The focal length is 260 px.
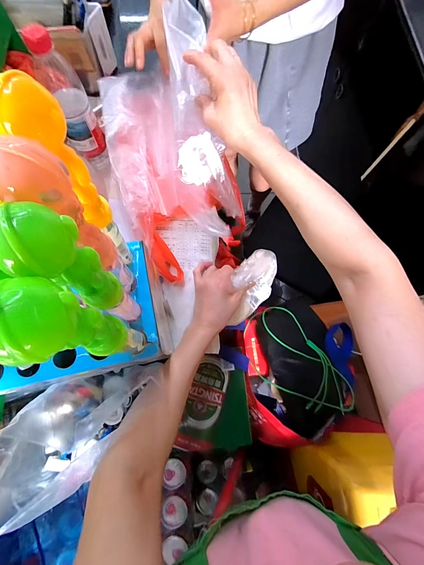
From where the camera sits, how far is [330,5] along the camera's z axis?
0.551 m

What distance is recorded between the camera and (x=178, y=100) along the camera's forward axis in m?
0.383

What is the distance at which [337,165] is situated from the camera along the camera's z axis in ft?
4.486

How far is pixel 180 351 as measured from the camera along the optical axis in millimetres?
378

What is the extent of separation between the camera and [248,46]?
600 mm

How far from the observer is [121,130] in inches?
17.25

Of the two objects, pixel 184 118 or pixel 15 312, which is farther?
pixel 184 118

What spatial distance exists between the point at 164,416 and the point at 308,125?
0.885 metres

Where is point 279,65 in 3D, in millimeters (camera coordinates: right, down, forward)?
(164, -531, 635)

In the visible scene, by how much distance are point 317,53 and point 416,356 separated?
752 millimetres

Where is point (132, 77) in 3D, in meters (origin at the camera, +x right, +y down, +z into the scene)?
(-0.151, -0.393, 0.498)

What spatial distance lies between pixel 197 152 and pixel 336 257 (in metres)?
0.269

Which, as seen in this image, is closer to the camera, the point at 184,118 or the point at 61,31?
the point at 184,118

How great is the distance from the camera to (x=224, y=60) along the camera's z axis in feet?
1.045

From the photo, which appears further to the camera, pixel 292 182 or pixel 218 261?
pixel 218 261

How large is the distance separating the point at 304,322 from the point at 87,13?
3.049 ft

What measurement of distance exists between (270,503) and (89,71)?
2.634 feet

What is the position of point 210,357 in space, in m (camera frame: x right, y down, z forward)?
(-0.003, 0.172, 0.596)

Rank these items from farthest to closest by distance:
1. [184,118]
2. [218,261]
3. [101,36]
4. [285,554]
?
[218,261] → [101,36] → [184,118] → [285,554]

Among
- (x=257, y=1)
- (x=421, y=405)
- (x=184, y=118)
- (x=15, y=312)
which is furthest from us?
(x=257, y=1)

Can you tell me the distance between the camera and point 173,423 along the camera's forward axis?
0.320 meters

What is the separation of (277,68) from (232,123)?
1.548 feet

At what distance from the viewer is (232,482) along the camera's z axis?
54.5 centimetres
